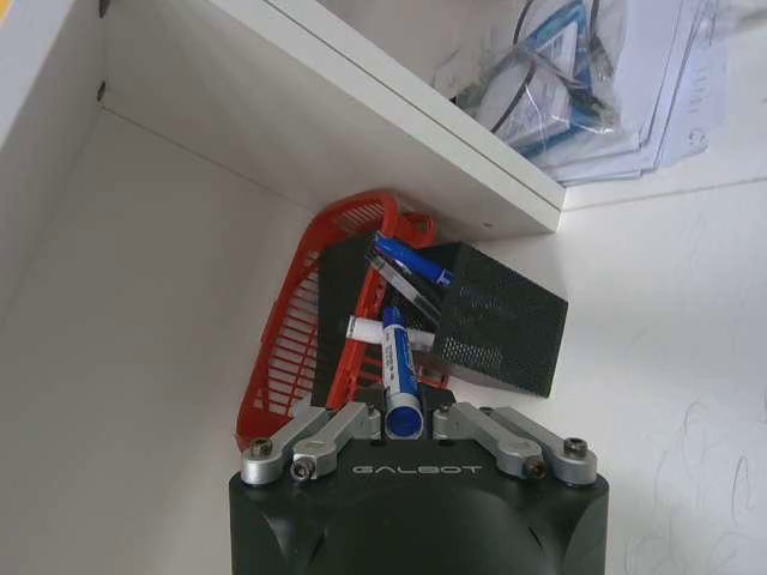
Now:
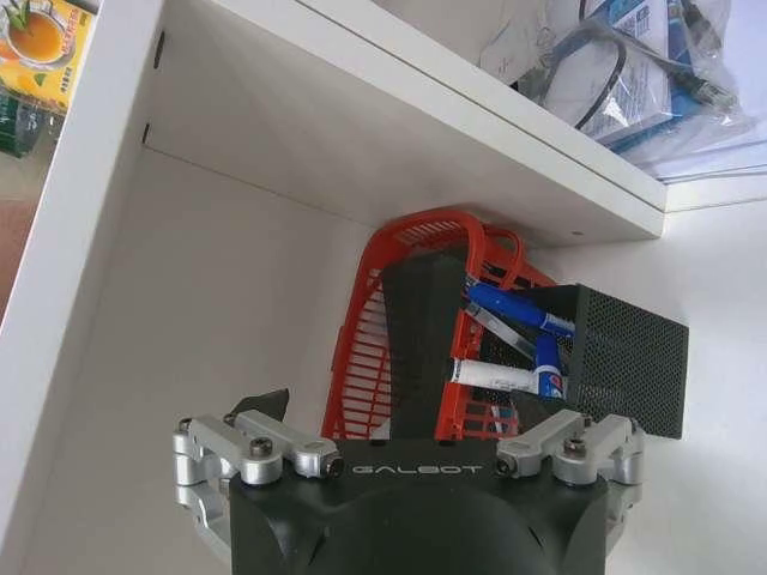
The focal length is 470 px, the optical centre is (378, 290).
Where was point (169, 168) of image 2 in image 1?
[124, 130]
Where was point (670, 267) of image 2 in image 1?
[560, 257]
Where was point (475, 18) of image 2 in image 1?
[433, 40]
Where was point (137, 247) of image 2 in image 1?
[83, 198]
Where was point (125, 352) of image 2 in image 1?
[58, 295]
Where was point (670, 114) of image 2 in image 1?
[568, 125]
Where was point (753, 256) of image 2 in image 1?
[621, 247]
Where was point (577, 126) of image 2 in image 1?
[492, 130]
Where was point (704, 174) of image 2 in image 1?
[592, 177]
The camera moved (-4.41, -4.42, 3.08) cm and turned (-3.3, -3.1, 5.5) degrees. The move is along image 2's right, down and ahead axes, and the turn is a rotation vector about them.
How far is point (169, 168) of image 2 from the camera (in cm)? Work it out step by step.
In image 1: (124, 130)
Lens distortion: small
With the camera's turn undone = (124, 130) rotated by (3.3, 3.1, -5.5) degrees = (136, 128)
Parallax in y = 128 − 168 = -40 px
Pixels from centre = 128 − 290 = -162 px
Depth = (focal length × move down − pixels from centre × move ahead) ÷ parallax = (470 × (-4.42) − (-162) × 3.08) ÷ (-40) = (-2077.4 − (-498.96)) ÷ (-40) = -1578.44 ÷ (-40) = 39.5 cm
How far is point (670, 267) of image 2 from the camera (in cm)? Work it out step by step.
In image 1: (560, 257)
Lens distortion: small
With the camera's turn undone = (560, 257) rotated by (3.3, 3.1, -5.5) degrees = (586, 210)
Parallax in x = 586 − 670 = -84 px
Pixels from centre = 586 − 378 = 208 px
Depth = (focal length × move right − pixels from centre × move ahead) ÷ parallax = (470 × (-4.41) − 208 × 3.08) ÷ (-84) = (-2072.7 − 640.64) ÷ (-84) = -2713.34 ÷ (-84) = 32.3 cm
